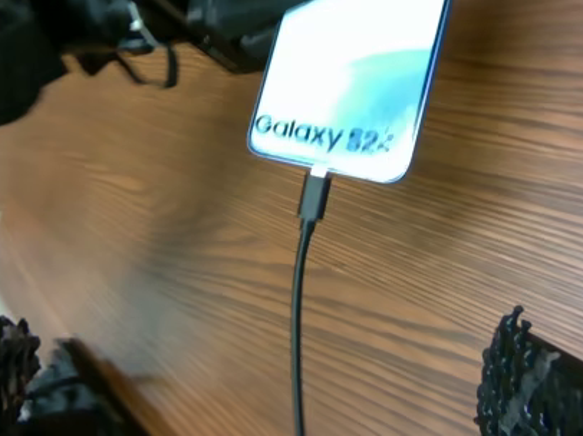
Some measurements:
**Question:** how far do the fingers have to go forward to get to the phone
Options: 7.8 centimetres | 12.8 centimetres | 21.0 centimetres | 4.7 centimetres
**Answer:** 12.8 centimetres

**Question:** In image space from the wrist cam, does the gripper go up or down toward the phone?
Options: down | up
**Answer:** up

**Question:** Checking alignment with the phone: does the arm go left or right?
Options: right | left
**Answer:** right

